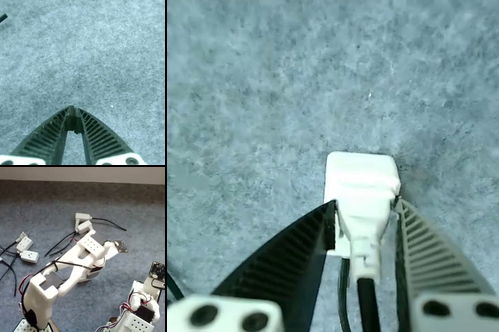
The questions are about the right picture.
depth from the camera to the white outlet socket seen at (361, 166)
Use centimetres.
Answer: 12.6 cm
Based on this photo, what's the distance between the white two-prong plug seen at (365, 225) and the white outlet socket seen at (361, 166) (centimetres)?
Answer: 2.4 cm
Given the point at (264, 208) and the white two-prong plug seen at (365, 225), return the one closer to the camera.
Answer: the white two-prong plug seen at (365, 225)
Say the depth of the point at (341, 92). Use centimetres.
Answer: 11.6 cm
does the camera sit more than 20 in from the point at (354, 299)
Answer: no
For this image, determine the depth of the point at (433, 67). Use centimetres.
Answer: 11.0 cm
